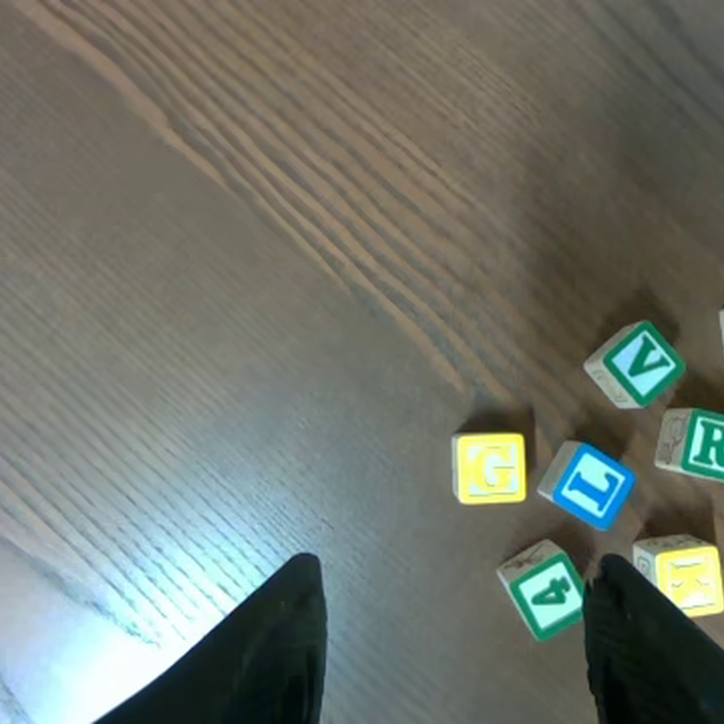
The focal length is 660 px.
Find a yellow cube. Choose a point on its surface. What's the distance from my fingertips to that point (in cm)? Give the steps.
Where the fingertips would meet: at (444, 593), depth ≈ 9.5 cm
Yellow cube: at (489, 453), depth ≈ 29.2 cm
Ahead = object depth - fingertip depth = 29.2 - 9.5 = 19.7 cm
Right of the fingertips ≈ 1.8 cm
Down from the fingertips ≈ 0.7 cm
Straight-line distance = √(ahead² + right² + down²) = √(19.7² + 1.8² + 0.7²) = 19.8 cm
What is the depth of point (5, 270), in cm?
30.7
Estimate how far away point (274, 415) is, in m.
0.314
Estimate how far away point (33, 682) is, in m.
0.294
